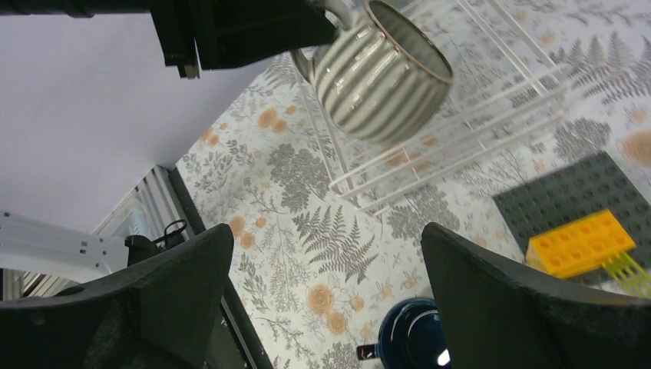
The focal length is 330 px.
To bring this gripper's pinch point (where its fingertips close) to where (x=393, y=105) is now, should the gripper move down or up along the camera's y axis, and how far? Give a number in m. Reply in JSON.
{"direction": "up", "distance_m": 0.072}

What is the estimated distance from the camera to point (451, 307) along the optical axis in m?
0.113

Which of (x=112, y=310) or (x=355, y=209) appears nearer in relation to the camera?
(x=112, y=310)

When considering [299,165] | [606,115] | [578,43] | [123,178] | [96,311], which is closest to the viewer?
[96,311]

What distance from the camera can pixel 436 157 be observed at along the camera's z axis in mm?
467

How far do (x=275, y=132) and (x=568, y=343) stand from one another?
608 mm

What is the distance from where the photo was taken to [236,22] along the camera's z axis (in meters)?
0.176

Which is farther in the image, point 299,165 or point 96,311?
point 299,165

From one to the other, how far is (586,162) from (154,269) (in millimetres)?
447

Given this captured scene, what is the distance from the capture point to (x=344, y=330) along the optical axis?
0.442 m

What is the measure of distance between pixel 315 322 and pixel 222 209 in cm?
28.6

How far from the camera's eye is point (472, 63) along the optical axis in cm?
49.3

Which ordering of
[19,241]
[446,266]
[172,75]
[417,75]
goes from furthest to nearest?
1. [172,75]
2. [19,241]
3. [417,75]
4. [446,266]

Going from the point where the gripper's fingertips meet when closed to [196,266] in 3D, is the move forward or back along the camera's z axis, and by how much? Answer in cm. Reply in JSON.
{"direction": "back", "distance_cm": 4.0}

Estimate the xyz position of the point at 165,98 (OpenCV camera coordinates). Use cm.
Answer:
(-34.2, -18.8, 69.2)

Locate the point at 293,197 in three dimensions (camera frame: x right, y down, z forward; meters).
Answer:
(-0.059, 0.016, 0.558)

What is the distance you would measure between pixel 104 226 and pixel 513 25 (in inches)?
36.24

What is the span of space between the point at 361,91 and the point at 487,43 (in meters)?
0.386

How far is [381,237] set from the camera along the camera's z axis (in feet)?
1.520

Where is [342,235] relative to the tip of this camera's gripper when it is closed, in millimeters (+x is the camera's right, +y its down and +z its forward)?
(22, 52, 343)

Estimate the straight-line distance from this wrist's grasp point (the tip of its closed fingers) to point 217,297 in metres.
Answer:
0.053

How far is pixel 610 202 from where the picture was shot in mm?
349

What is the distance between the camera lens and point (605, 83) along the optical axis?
40.1 centimetres

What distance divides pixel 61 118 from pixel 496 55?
2.472 feet

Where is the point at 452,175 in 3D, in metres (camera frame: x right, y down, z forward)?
(0.167, -0.017, 0.448)

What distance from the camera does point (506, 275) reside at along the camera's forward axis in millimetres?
84

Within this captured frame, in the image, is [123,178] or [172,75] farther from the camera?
[123,178]
